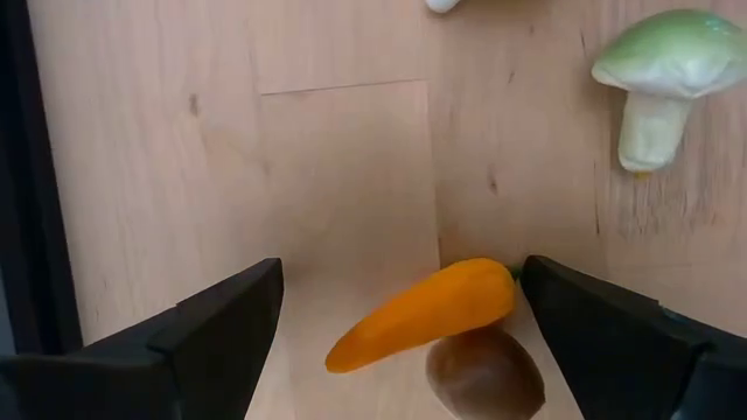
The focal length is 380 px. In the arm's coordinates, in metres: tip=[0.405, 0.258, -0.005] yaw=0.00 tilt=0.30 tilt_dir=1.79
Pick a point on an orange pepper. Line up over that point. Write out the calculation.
Orange pepper: at (426, 308)
Where the gripper would land: (411, 279)
Error right in the picture ≈ 0.004 m
Error up in the picture ≈ -0.002 m
Picture right, in the arm's axes = (cos(yaw), sin(yaw)) = (cos(0.00), sin(0.00)) = (1.000, 0.000)
Picture up, in the arm's axes = (-sin(yaw), cos(yaw)) = (0.000, 1.000)
Move = error right * picture right + error up * picture up = 0.004 * (1.000, 0.000) + (-0.002) * (0.000, 1.000) = (0.004, -0.002) m
Goal = tip + move = (0.405, 0.258) + (0.004, -0.002) = (0.409, 0.256) m
Length of the move = sqrt(0.004^2 + (-0.002)^2) = 0.004 m
Lined up to begin with (within 0.02 m)? 0.004 < 0.02, so yes
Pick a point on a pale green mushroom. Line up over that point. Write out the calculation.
Pale green mushroom: at (656, 82)
Where the gripper would land: (411, 279)
Error right in the picture ≈ 0.053 m
Error up in the picture ≈ 0.050 m
Picture right, in the arm's axes = (cos(yaw), sin(yaw)) = (cos(0.00), sin(0.00)) = (1.000, 0.000)
Picture up, in the arm's axes = (-sin(yaw), cos(yaw)) = (0.000, 1.000)
Move = error right * picture right + error up * picture up = 0.053 * (1.000, 0.000) + 0.050 * (0.000, 1.000) = (0.053, 0.050) m
Goal = tip + move = (0.405, 0.258) + (0.053, 0.050) = (0.458, 0.308) m
Length of the move = sqrt(0.053^2 + 0.050^2) = 0.073 m
Lined up to begin with (within 0.02 m)? 0.073 >= 0.02, so no
